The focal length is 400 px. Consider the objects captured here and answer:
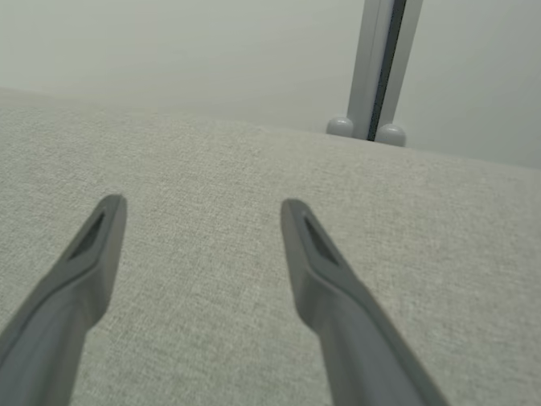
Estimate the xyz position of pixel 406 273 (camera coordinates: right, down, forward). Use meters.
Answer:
(0.063, 0.033, 0.199)

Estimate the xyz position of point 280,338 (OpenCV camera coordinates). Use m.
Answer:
(0.004, 0.055, 0.165)

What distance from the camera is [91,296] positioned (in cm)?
7.7

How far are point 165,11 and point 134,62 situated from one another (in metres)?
0.116

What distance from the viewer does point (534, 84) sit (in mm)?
509

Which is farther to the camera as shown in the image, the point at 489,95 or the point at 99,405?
the point at 489,95

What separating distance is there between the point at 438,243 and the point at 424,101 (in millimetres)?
396

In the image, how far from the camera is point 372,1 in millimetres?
507

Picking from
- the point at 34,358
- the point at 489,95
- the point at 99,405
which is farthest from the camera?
the point at 489,95

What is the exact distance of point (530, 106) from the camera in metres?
0.524

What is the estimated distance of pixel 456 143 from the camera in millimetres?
580

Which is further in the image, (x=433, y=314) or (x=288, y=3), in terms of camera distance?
(x=288, y=3)

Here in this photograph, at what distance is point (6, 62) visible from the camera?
768mm

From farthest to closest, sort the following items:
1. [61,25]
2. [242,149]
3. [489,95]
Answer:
[61,25], [489,95], [242,149]

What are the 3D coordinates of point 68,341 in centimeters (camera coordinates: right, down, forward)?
(-3.6, 2.5, 6.6)

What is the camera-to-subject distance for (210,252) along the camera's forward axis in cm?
20.2

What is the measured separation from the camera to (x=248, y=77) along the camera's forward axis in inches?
24.08

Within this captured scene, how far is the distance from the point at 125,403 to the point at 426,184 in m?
0.219

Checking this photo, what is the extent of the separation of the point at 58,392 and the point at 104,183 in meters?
0.203

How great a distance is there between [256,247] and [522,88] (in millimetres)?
466

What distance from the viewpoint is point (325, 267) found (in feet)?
0.279

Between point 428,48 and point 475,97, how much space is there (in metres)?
0.087
